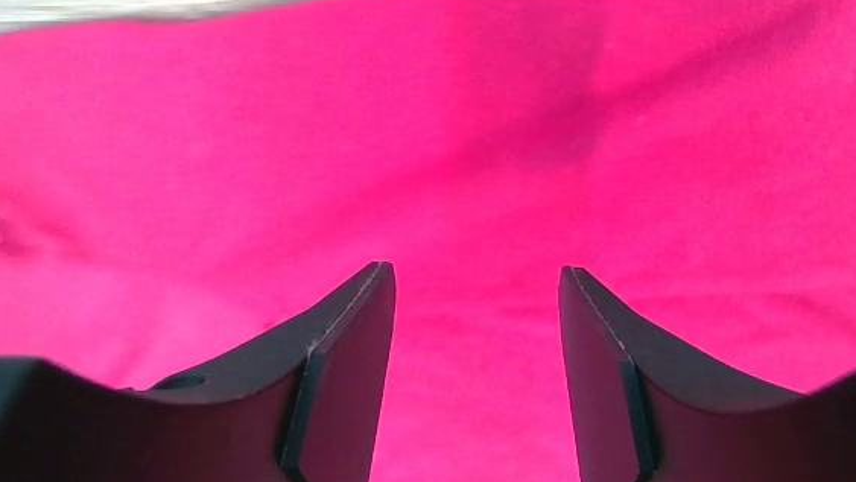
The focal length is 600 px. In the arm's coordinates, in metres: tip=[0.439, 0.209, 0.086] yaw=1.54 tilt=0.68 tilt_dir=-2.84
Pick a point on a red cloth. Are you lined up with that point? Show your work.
Red cloth: pixel (730, 134)
Spot straight below the gripper: (522, 215)
Offset right in the picture: about 0.066 m
Offset up in the picture: about 0.031 m
Picture right, in the arm's axes = (cos(yaw), sin(yaw)) = (cos(1.54), sin(1.54)) = (0.031, 1.000)
Picture up, in the arm's axes = (-sin(yaw), cos(yaw)) = (-1.000, 0.031)
Move = offset right * picture right + offset up * picture up = 0.066 * (0.031, 1.000) + 0.031 * (-1.000, 0.031) = (-0.029, 0.067) m
Goal = tip + move = (0.439, 0.209) + (-0.029, 0.067) = (0.410, 0.276) m
Length of the move = sqrt((-0.029)^2 + 0.067^2) = 0.073 m
Lined up (within 0.02 m)? 0.073 >= 0.02, so no
